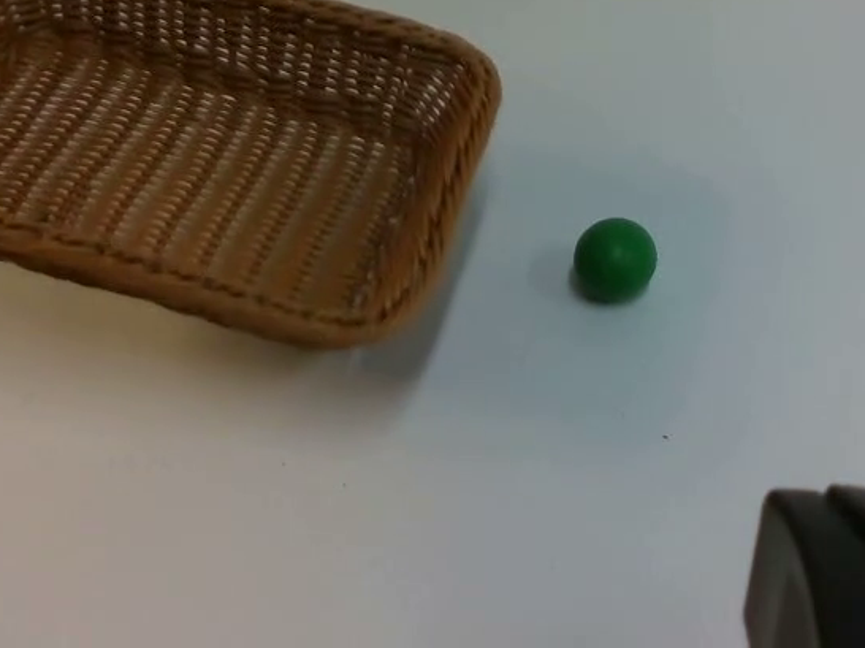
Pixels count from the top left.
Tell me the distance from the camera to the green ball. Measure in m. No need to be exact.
about 0.50 meters
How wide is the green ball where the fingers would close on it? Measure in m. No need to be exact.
about 0.04 meters
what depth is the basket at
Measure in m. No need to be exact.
about 0.59 meters
